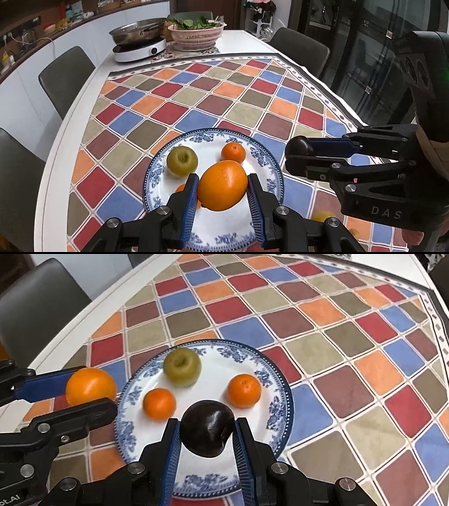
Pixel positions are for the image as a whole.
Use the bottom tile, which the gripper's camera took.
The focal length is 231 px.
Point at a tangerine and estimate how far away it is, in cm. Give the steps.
Location: (244, 390)
Endpoints: (227, 388), (261, 395)
Size in pixels = √((261 - 227)² + (395 - 388)²) = 35 px
Actual size ≈ 3.9 cm
Distance = focal length · actual size / size in pixels = 231 · 3.9 / 35 = 25.7 cm
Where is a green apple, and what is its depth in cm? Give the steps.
Location: (182, 365)
Endpoints: (182, 347), (182, 387)
Size in pixels = 387 - 347 = 40 px
Actual size ≈ 4.9 cm
Distance = focal length · actual size / size in pixels = 231 · 4.9 / 40 = 28.3 cm
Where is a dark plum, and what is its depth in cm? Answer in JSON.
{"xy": [208, 427], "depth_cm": 10.9}
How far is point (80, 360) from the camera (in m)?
0.374
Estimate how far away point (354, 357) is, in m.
0.288
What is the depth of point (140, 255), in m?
0.769
